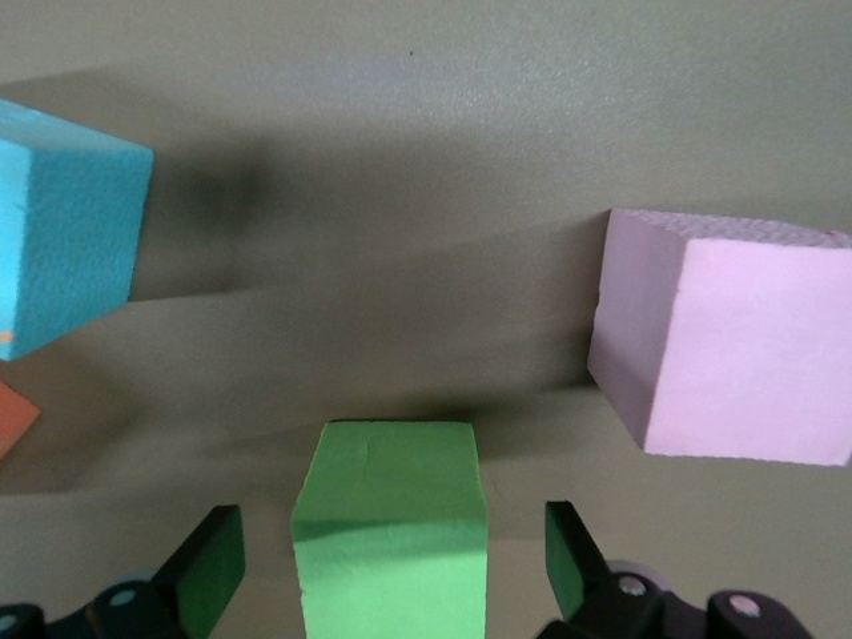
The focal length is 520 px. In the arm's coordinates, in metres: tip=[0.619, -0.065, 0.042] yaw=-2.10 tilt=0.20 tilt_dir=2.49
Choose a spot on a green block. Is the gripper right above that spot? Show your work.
Green block: at (390, 539)
Where the gripper would land: (394, 509)
Gap right in the picture ≈ -0.001 m
Gap up in the picture ≈ -0.003 m
Picture right, in the arm's axes = (cos(yaw), sin(yaw)) = (cos(-2.10), sin(-2.10)) = (-0.505, -0.863)
Picture up, in the arm's axes = (-sin(yaw), cos(yaw)) = (0.863, -0.505)
Move = gap right × picture right + gap up × picture up = -0.001 × (-0.505, -0.863) + (-0.003) × (0.863, -0.505) = (-0.002, 0.002) m
New position = tip + move = (0.619, -0.065) + (-0.002, 0.002) = (0.617, -0.063) m
Length of the move = √((-0.002)² + 0.002²) = 0.003 m
Lined up (within 0.02 m)? 0.003 < 0.02, so yes
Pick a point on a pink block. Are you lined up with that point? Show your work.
Pink block: at (724, 340)
Where the gripper would land: (394, 509)
Gap right in the picture ≈ 0.088 m
Gap up in the picture ≈ 0.061 m
Picture right, in the arm's axes = (cos(yaw), sin(yaw)) = (cos(-2.10), sin(-2.10)) = (-0.505, -0.863)
Picture up, in the arm's axes = (-sin(yaw), cos(yaw)) = (0.863, -0.505)
Move = gap right × picture right + gap up × picture up = 0.088 × (-0.505, -0.863) + 0.061 × (0.863, -0.505) = (0.008, -0.107) m
New position = tip + move = (0.619, -0.065) + (0.008, -0.107) = (0.627, -0.172) m
Length of the move = √(0.008² + (-0.107)²) = 0.107 m
Lined up (within 0.02 m)? 0.107 ≥ 0.02, so no
